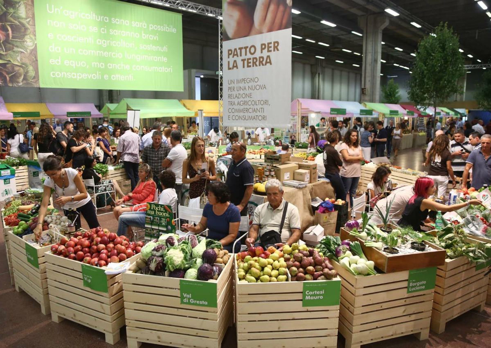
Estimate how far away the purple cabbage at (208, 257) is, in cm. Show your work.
Opposite edges: (211, 248), (211, 265)
Real size ≈ 13.5 cm
Size in the image = 265 − 248 = 17 px
Focal length ≈ 350 px
Distance from the camera = focal length × real size ÷ size in the image = 350 × 13.5 ÷ 17 = 277.9 cm
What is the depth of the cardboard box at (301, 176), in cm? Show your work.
Opposite edges: (293, 176), (310, 176)
Real size ≈ 24.4 cm
Size in the image = 310 − 293 = 17 px
Distance from the camera = focal length × real size ÷ size in the image = 350 × 24.4 ÷ 17 = 502.4 cm
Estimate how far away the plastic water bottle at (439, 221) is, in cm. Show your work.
Opposite edges: (439, 210), (439, 230)
Real size ≈ 20.5 cm
Size in the image = 230 − 210 = 20 px
Distance from the camera = focal length × real size ÷ size in the image = 350 × 20.5 ÷ 20 = 358.8 cm
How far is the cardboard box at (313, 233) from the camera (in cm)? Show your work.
Opposite edges: (302, 234), (324, 234)
Real size ≈ 26.6 cm
Size in the image = 324 − 302 = 22 px
Distance from the camera = focal length × real size ÷ size in the image = 350 × 26.6 ÷ 22 = 423.2 cm
